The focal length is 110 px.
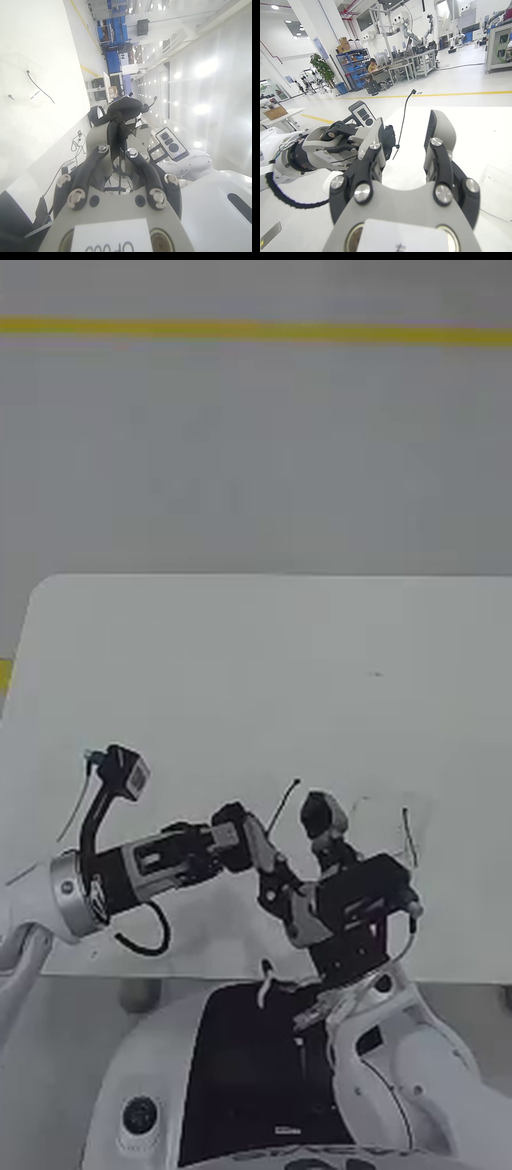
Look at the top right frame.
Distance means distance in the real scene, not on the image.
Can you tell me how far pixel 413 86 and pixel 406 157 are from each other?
3300 mm

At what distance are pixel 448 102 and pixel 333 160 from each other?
2.14 meters

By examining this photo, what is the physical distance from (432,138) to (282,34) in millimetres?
8311

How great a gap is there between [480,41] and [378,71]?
182.32 inches

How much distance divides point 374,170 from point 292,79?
8.00 meters

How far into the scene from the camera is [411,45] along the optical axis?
11.268 ft

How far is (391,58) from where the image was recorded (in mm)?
3787

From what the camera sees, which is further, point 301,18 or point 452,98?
point 301,18

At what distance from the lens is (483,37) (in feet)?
11.89

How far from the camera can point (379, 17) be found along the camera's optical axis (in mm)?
3314

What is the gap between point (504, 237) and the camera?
0.544 feet

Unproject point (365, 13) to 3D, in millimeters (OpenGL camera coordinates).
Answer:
(-1022, 5724, -5234)

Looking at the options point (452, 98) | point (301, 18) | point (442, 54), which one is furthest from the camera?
point (442, 54)

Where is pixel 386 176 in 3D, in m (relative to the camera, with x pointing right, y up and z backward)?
(0.007, -0.162, -0.359)

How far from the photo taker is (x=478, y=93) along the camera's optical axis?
1685mm

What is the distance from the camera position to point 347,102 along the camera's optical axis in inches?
159.42

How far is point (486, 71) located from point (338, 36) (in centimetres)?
515.1

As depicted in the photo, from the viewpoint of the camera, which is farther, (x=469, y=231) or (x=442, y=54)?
(x=442, y=54)

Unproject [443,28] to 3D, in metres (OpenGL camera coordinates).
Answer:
(2.736, 4.623, -4.278)

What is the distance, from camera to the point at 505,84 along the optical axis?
5.191ft

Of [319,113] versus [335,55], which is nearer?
[319,113]

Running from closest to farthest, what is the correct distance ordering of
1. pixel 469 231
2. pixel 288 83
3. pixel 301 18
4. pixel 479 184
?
pixel 469 231
pixel 479 184
pixel 301 18
pixel 288 83

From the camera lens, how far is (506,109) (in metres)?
0.37
